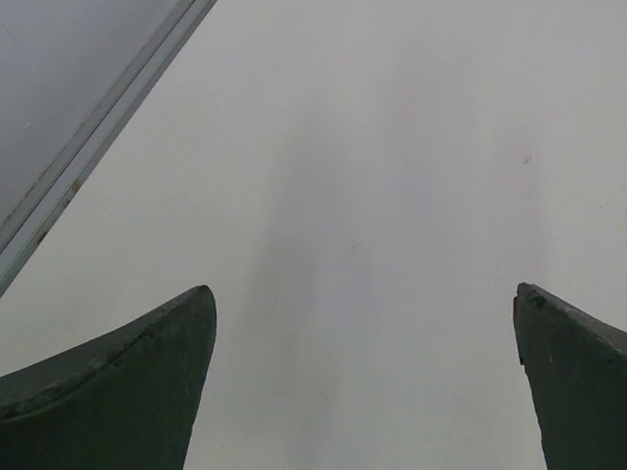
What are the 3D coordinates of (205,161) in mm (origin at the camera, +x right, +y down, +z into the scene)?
(-62, -43, 309)

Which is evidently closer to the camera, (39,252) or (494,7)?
(39,252)

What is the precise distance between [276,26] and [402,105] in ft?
0.392

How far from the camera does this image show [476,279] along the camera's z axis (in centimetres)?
25.1

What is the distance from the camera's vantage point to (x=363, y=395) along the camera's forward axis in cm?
22.6

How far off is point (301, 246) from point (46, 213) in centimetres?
15.6

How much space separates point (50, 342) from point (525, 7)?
376 mm

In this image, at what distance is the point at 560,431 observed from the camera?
0.109 meters

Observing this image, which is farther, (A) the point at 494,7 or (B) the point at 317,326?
(A) the point at 494,7

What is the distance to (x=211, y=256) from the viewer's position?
0.892 ft

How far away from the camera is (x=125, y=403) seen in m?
0.096

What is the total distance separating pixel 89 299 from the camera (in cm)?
26.5

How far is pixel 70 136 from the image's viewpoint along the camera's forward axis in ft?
1.230

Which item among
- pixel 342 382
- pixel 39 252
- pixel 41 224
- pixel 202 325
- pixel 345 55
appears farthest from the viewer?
pixel 345 55

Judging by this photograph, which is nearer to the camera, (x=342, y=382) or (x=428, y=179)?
(x=342, y=382)

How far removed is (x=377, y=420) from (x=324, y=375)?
0.102 feet

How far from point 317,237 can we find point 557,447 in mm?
177

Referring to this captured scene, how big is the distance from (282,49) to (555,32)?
0.643 ft

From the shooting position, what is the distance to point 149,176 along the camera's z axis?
1.001 ft

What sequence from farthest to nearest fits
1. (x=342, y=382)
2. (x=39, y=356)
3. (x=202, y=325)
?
(x=39, y=356) → (x=342, y=382) → (x=202, y=325)

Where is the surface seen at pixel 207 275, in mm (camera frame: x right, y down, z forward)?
(-53, 21, 266)

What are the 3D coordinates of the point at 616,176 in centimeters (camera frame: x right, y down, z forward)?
(17.6, -3.4, 27.8)

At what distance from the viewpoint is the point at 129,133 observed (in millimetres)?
326
